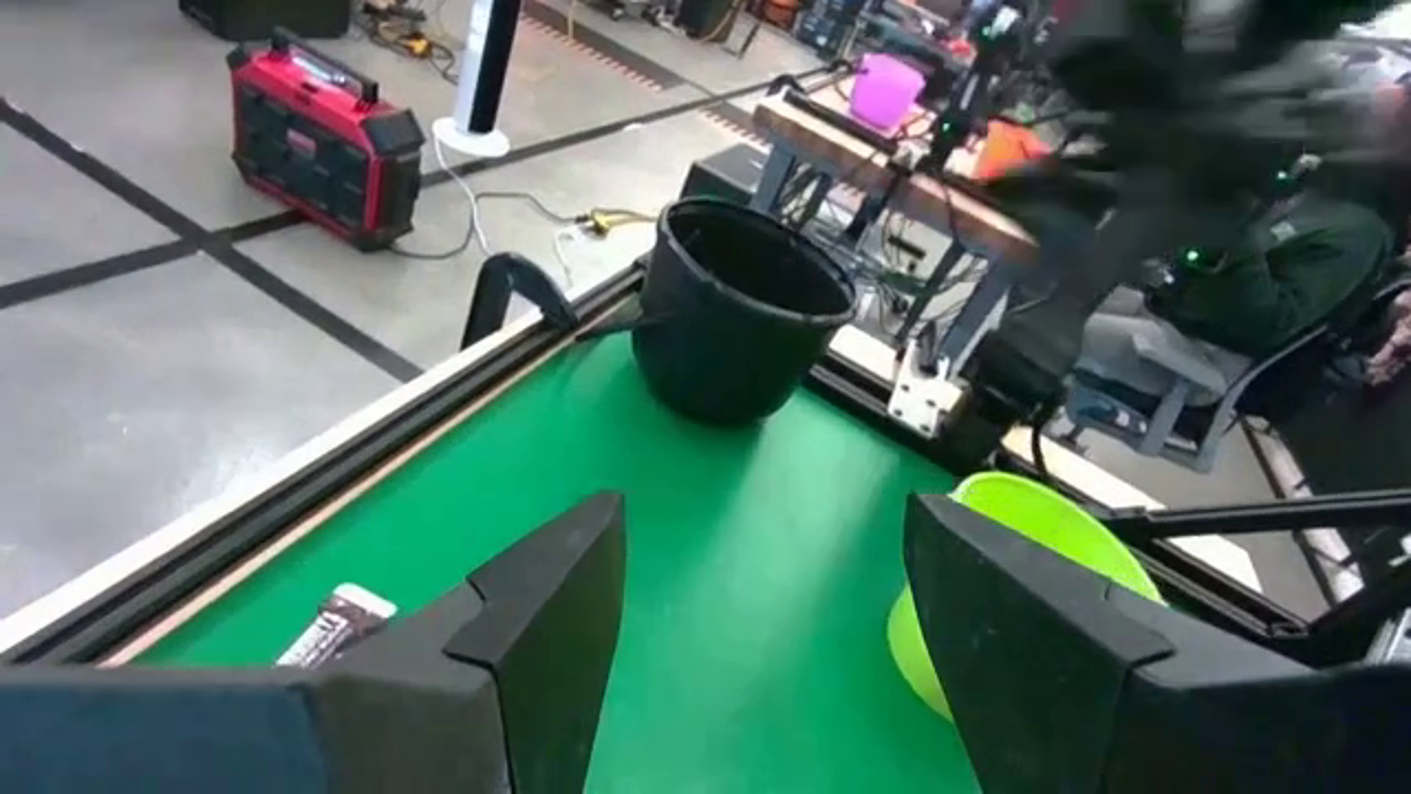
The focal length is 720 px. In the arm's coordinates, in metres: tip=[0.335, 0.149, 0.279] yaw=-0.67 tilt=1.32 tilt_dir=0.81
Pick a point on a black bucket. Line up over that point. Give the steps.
Black bucket: at (739, 331)
Spot straight below the gripper: below the image
Gap right in the image: about 0.070 m
Gap up in the image: about 0.386 m
Image right, in the arm's axes = (cos(yaw), sin(yaw)) = (cos(-0.67), sin(-0.67)) = (0.784, -0.621)
Image up, in the arm's axes = (-sin(yaw), cos(yaw)) = (0.621, 0.784)
Move = gap right * image right + gap up * image up = 0.070 * (0.784, -0.621) + 0.386 * (0.621, 0.784) = (0.295, 0.259) m
Target = tip + move = (0.335, 0.149) + (0.295, 0.259) = (0.630, 0.408) m
Distance to move = sqrt(0.295^2 + 0.259^2) = 0.393 m
Lined up before moving (within 0.02 m)? 0.393 >= 0.02, so no
